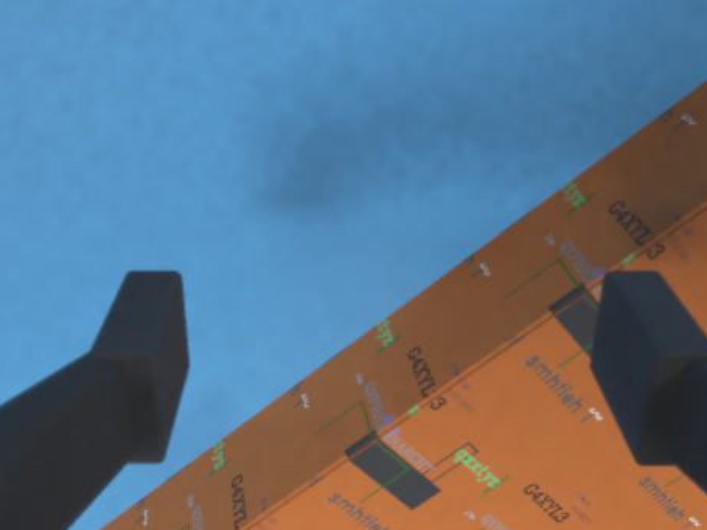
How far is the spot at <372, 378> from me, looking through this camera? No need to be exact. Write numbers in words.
twenty-one centimetres
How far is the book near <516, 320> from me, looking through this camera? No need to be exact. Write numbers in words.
nineteen centimetres
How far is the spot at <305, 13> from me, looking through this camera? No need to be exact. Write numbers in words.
eighteen centimetres
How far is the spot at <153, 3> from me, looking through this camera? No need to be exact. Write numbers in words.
seventeen centimetres
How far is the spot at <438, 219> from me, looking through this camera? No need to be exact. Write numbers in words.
twenty-one centimetres
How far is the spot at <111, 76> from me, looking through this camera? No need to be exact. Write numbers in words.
seventeen centimetres
